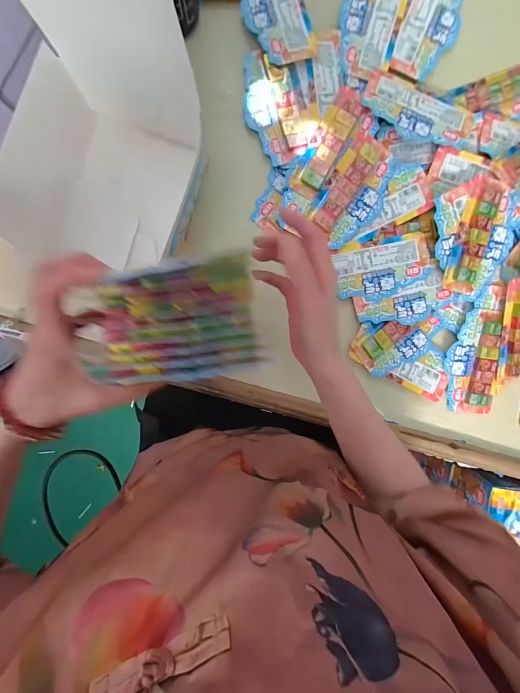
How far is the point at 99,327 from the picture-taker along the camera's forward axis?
240 mm

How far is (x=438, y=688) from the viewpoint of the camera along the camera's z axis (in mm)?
149

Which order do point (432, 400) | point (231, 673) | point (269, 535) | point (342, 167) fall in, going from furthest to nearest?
point (432, 400) → point (342, 167) → point (269, 535) → point (231, 673)

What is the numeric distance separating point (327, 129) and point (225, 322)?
30.5 centimetres

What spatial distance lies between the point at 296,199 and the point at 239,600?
16.04 inches

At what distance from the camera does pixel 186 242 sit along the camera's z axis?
16.26 inches

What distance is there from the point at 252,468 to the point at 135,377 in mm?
128

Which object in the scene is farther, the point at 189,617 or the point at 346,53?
the point at 346,53

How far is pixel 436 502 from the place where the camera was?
29.5cm

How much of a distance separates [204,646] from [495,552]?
0.25 meters

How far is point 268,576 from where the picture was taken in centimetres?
17.6

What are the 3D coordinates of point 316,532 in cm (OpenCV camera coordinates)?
(3.7, 12.3, 20.9)

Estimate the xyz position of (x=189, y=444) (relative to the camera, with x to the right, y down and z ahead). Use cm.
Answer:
(-8.1, 11.2, 36.0)

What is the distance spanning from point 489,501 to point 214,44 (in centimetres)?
76.4

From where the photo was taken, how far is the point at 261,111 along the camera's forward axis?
405 millimetres

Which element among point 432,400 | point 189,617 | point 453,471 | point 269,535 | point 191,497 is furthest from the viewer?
point 453,471

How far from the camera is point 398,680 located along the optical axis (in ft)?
0.48

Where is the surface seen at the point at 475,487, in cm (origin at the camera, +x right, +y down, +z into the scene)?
(35.7, 23.3, 52.2)

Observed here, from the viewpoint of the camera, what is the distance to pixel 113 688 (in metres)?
0.14

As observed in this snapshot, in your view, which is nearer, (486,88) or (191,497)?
(191,497)

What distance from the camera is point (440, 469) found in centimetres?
60.3

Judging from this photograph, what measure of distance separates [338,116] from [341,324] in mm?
260

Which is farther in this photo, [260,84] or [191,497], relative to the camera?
[260,84]
